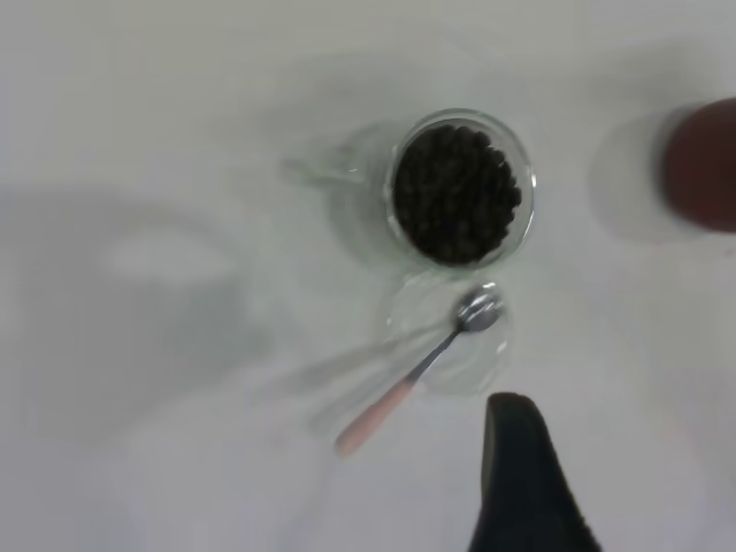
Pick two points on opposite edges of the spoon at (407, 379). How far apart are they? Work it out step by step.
Actual size ≈ 14.6 cm
Edge pixels: (337, 450), (496, 291)
Apparent size = √((496 - 337)² + (450 - 291)²) = 225 px
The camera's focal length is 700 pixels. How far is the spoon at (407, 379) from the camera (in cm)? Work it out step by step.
Depth = focal length × actual size / apparent size = 700 × 14.6 / 225 = 45.4 cm
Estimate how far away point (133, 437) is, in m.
0.41
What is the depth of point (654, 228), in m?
0.50
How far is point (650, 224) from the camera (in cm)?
50.0
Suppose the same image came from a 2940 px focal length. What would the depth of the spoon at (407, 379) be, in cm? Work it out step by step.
Depth = focal length × actual size / apparent size = 2940 × 14.6 / 225 = 190.8 cm
